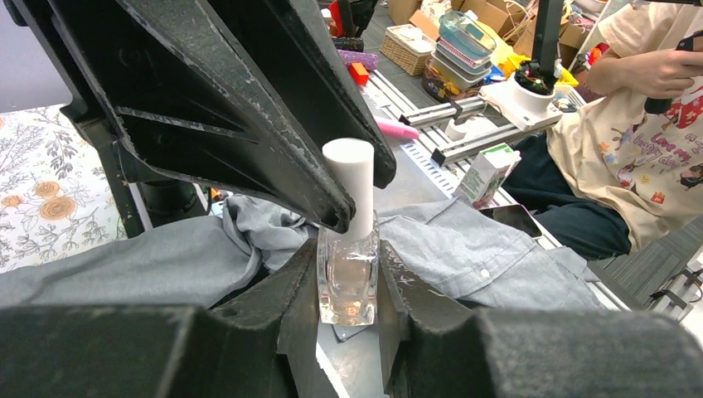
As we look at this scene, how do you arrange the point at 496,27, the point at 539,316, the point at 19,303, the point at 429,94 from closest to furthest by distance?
the point at 539,316 → the point at 19,303 → the point at 429,94 → the point at 496,27

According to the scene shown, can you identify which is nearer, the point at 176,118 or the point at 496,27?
the point at 176,118

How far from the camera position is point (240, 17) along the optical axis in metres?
0.111

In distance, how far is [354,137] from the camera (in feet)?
0.369

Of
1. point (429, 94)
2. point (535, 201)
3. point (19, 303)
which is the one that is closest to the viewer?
point (19, 303)

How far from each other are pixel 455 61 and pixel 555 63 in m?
1.588

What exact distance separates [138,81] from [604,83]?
0.926 meters

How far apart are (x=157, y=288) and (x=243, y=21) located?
363 mm

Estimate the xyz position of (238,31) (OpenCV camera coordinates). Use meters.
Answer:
(-0.037, -0.055, 0.114)

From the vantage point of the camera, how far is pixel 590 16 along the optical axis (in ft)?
8.938

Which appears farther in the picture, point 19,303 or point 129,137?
point 19,303

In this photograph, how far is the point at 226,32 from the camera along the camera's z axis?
8.9 cm

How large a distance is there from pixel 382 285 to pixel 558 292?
1.723 feet

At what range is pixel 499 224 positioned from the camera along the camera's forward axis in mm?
568

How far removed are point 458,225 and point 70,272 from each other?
511 millimetres

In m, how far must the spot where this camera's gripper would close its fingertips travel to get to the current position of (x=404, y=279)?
0.053

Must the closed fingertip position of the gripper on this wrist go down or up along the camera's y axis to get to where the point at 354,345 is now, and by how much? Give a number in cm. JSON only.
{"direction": "down", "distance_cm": 15.6}

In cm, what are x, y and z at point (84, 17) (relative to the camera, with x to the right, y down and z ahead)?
(-6.9, -4.8, 9.1)

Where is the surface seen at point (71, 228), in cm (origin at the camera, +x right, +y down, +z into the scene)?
(-36.8, 3.3, 46.0)

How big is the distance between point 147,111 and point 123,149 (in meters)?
0.323

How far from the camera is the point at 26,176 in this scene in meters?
0.496

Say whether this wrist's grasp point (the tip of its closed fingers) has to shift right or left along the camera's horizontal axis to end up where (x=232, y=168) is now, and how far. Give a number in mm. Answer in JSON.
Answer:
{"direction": "left", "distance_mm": 38}

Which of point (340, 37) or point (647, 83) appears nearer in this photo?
point (647, 83)

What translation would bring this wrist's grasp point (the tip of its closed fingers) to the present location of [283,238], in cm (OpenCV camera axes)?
(-7.9, 2.2, 26.3)

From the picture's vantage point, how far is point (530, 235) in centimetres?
60.9

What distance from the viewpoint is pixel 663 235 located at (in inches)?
31.34

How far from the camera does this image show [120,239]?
465 mm
